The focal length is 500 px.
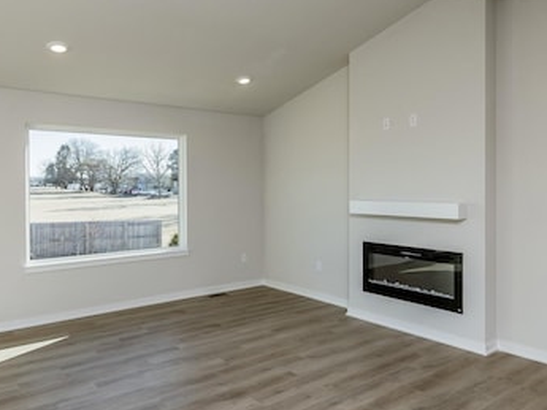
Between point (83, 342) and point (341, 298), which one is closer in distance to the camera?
point (83, 342)

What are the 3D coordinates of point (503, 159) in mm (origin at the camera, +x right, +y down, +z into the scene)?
(1944, -392, 4094)

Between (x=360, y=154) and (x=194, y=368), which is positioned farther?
(x=360, y=154)

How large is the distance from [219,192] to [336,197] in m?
1.58

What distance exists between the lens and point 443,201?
4280 mm

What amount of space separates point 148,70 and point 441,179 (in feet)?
9.71

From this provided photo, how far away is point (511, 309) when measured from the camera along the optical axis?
13.5 ft

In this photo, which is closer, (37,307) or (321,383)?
(321,383)

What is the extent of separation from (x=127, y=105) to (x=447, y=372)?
423 cm

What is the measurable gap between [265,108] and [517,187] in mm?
3419

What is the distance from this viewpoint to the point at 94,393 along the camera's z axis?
350cm

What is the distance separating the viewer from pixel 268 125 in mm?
6690

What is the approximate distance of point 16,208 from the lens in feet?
16.4

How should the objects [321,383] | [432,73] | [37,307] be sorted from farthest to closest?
[37,307] > [432,73] > [321,383]

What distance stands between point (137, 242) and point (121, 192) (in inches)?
24.7

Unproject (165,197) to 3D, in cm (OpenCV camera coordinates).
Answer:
(-132, -11, 621)

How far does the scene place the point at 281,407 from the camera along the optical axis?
324 centimetres

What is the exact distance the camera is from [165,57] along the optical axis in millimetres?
4610

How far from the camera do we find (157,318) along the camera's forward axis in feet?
17.2

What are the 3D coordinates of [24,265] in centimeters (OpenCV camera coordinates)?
(-243, 57, 505)

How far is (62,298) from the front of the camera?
5299 millimetres

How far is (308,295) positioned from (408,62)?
303 cm

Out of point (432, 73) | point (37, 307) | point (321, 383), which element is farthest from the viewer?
point (37, 307)
